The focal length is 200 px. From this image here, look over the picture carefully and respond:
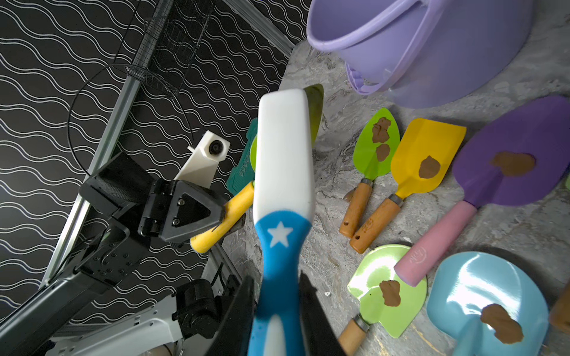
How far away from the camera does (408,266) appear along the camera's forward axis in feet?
0.708

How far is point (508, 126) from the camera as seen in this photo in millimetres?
202

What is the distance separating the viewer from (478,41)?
0.196 metres

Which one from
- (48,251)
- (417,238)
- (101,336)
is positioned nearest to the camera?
(417,238)

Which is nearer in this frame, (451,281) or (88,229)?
(451,281)

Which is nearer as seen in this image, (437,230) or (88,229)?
(437,230)

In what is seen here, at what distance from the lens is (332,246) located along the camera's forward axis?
33.9cm

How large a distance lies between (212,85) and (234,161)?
0.248 meters

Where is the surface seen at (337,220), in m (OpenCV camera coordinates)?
(0.107, 0.077, 0.349)

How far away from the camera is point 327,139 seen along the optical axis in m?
0.429

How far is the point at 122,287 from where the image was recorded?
59.4 centimetres

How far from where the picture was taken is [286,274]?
0.274 feet

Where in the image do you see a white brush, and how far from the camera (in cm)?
[282,148], 11.8 cm

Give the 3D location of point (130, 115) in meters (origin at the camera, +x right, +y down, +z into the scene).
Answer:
(-0.399, -0.150, 0.547)

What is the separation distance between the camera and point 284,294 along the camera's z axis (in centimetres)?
7.9

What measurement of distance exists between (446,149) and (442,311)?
16.8cm

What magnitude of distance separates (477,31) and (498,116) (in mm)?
95

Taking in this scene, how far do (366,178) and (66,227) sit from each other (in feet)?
2.273
